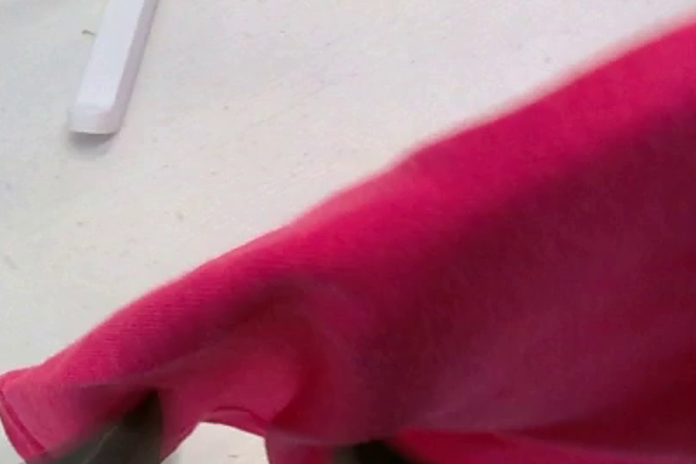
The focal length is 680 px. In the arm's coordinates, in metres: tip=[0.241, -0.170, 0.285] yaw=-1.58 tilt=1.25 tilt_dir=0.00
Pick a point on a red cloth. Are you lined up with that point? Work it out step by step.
Red cloth: pixel (677, 192)
Where the gripper would land if lowered straight down: (245, 404)
Error right in the image ≈ 0.075 m
Error up in the image ≈ 0.023 m
Image right, in the arm's axes = (cos(yaw), sin(yaw)) = (cos(-1.58), sin(-1.58)) = (-0.009, -1.000)
Image up, in the arm's axes = (-sin(yaw), cos(yaw)) = (1.000, -0.009)
Move = error right × image right + error up × image up = 0.075 × (-0.009, -1.000) + 0.023 × (1.000, -0.009) = (0.022, -0.075) m
Goal = tip + move = (0.241, -0.170) + (0.022, -0.075) = (0.263, -0.245) m
Distance to move = √(0.022² + (-0.075)²) = 0.078 m
Lined up (within 0.02 m)? 0.078 ≥ 0.02, so no
